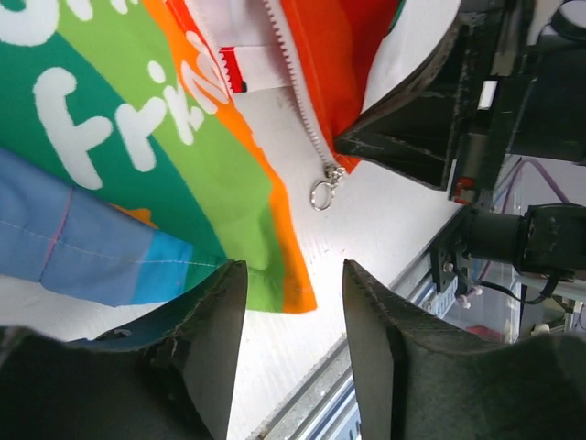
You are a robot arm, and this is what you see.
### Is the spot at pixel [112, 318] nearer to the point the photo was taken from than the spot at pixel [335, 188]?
Yes

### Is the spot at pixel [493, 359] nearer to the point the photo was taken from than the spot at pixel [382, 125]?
Yes

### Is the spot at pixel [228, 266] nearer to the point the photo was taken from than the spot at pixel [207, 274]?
Yes

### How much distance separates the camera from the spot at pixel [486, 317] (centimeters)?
I'd estimate 62.7 cm.

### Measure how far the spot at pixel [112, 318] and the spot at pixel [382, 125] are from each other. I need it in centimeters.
The distance is about 18.0 cm.

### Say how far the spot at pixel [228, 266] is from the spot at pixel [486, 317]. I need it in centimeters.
Just about 63.3 cm.

